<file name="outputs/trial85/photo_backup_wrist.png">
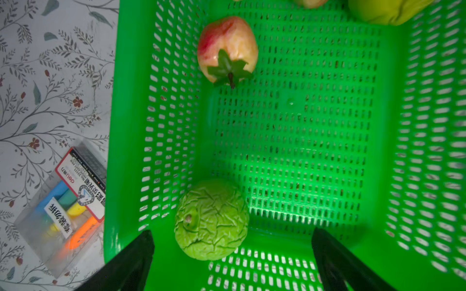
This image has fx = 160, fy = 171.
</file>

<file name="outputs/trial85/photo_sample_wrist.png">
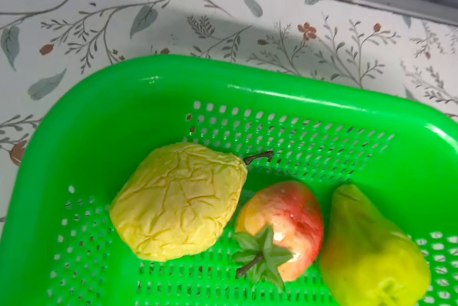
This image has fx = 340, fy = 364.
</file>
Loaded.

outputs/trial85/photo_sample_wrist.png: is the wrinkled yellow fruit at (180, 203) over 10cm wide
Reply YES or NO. NO
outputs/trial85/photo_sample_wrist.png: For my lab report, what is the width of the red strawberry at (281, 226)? It measures about 5.6cm.
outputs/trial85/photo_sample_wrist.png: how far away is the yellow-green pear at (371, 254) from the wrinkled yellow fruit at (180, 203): That's roughly 11.9cm.
